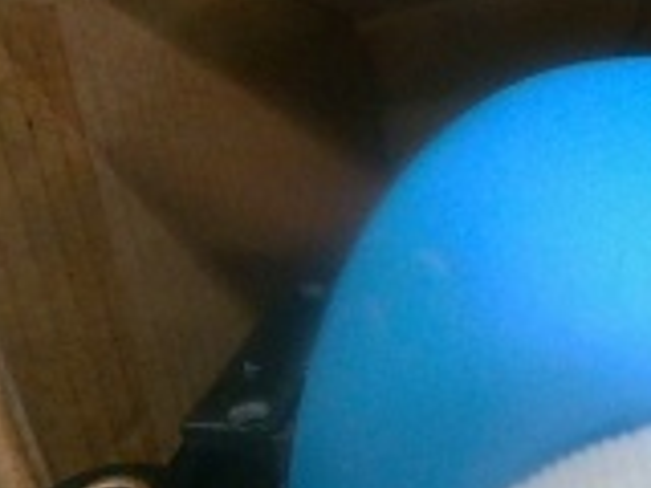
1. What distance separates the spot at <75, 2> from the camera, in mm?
93 mm
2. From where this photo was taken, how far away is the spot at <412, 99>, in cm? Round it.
20 cm
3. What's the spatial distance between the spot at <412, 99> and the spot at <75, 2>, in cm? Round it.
12 cm
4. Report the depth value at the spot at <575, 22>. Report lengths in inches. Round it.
8 in
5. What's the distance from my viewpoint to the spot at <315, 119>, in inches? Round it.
6 in
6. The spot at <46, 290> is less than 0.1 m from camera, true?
yes
